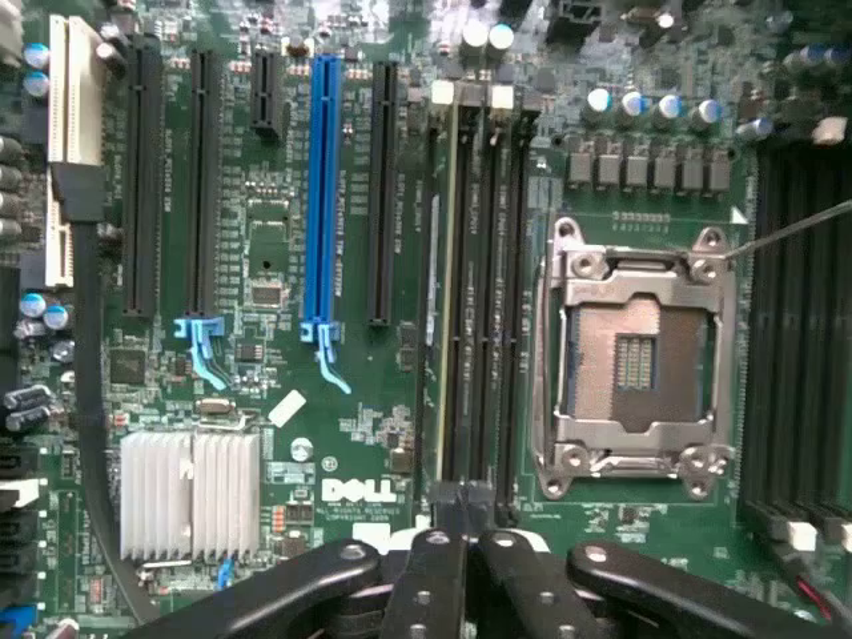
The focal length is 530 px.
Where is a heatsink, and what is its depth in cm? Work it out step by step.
Position in the image: (191, 486)
Edge pixels: (121, 496), (258, 496)
Size in the image = 258 − 121 = 137 px
Physical size ≈ 4.5 cm
Depth = focal length × physical size / size in the image = 530 × 4.5 / 137 = 17.4 cm
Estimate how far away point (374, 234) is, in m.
0.18
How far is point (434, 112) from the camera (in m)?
0.17
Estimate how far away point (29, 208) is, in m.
0.18
